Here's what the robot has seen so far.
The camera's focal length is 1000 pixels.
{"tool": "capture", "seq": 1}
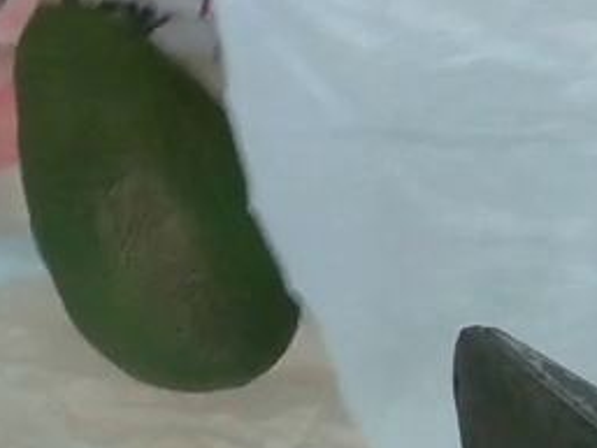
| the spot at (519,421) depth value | 0.12 m |
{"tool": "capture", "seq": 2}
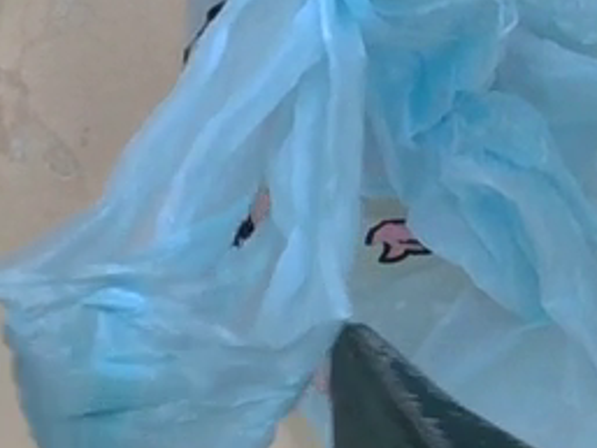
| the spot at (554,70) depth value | 0.28 m |
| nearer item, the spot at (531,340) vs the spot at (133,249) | the spot at (133,249) |
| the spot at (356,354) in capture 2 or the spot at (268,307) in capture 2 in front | the spot at (356,354) in capture 2 |
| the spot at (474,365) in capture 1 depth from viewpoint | 0.14 m |
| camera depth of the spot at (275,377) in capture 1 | 0.29 m |
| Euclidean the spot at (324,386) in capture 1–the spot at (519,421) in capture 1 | 0.17 m |
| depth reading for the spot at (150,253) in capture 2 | 0.15 m |
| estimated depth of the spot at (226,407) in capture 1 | 0.29 m |
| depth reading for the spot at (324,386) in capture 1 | 0.29 m |
